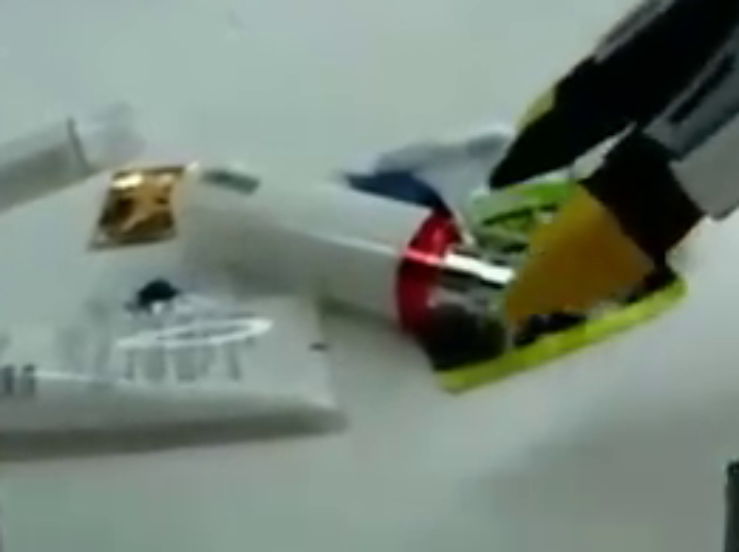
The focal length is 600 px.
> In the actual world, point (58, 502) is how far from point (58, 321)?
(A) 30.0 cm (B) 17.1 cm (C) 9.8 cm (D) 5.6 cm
C
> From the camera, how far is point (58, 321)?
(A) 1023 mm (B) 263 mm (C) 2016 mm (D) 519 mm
B
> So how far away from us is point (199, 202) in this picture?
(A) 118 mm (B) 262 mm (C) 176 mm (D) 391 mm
B
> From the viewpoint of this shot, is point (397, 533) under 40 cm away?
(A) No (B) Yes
B
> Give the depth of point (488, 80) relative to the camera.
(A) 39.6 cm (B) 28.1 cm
A
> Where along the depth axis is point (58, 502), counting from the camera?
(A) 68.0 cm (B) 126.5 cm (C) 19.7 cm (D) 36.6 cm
C
